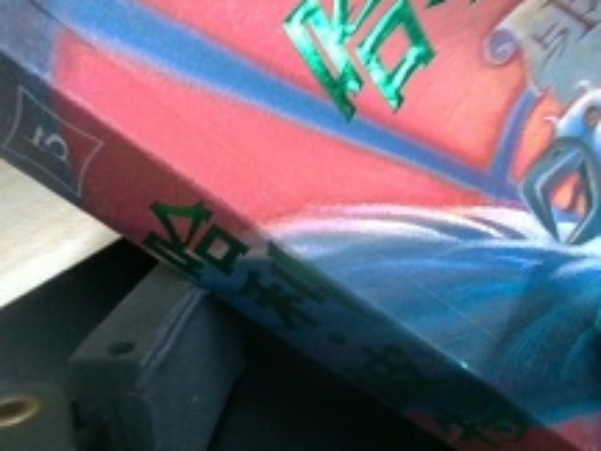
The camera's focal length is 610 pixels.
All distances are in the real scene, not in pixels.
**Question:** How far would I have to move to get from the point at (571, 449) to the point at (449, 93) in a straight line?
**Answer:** 0.054 metres

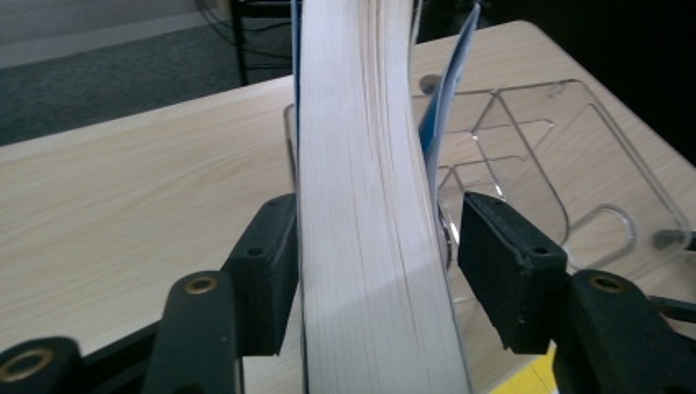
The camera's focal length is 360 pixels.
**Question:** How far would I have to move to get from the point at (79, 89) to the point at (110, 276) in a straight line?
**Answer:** 1.232 metres

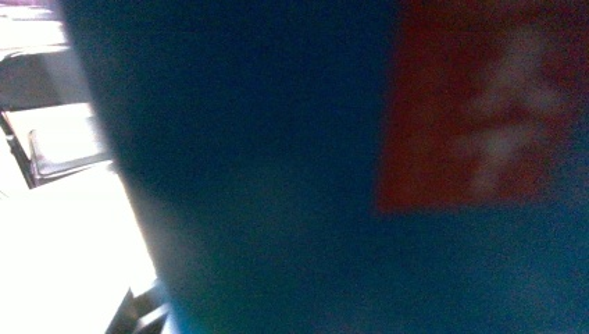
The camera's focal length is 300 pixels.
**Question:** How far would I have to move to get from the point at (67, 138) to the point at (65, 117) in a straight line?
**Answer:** 0.202 metres

